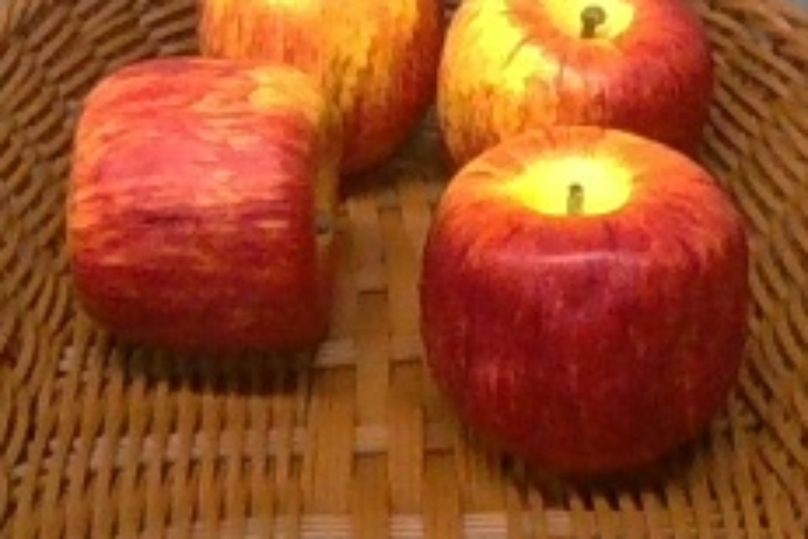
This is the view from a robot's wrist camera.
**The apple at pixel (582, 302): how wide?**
6.5 cm

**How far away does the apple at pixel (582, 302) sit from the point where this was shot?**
26.0 cm

